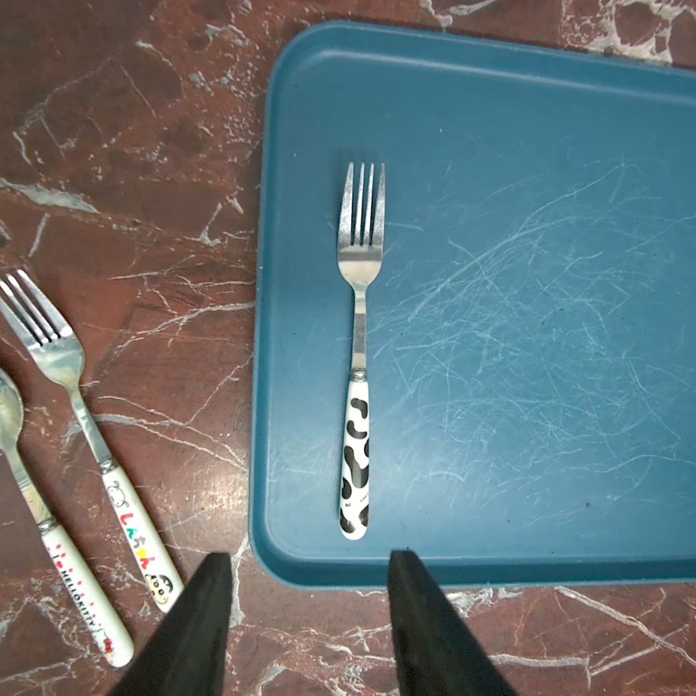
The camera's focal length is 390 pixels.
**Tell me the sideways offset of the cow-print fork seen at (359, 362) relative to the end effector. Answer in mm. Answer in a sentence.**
Measured sideways from the fingers, the position of the cow-print fork seen at (359, 362) is 26 millimeters to the right.

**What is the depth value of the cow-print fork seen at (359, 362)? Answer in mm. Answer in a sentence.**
The cow-print fork seen at (359, 362) lies at roughly 201 millimeters from the camera.

